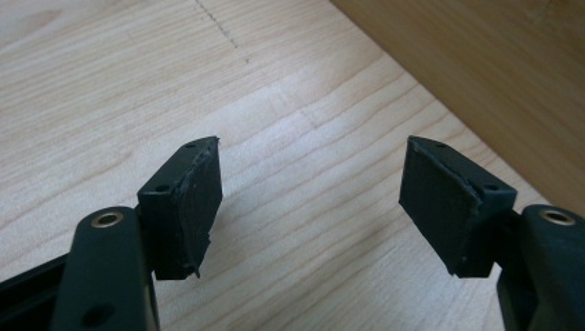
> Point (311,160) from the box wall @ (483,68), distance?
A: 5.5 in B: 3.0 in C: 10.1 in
B: 3.0 in
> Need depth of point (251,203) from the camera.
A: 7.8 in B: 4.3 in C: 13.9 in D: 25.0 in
B: 4.3 in
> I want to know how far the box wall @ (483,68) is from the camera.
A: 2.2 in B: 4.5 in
B: 4.5 in
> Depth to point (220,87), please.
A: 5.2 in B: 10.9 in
A: 5.2 in
